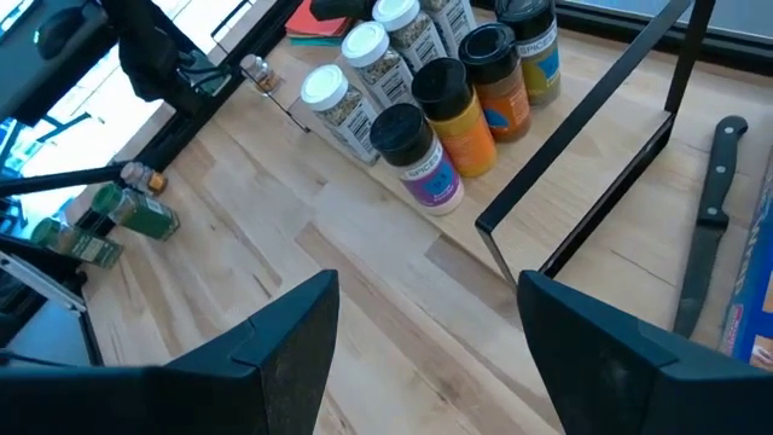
Q: Looking at this image, is the green-lidded jar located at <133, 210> too wide for a gripper whose fingers open to 0.87 inches?
A: yep
Q: The spot occupied by the green-lidded jar located at <133, 210> is where the green lid located at <109, 197> needs to end up; what move in the camera's left/right, up/down and forward/back directions gets it there? I need it in inches. Use signs: + is right and down and forward.
A: [0.9, 0.7, 0.6]
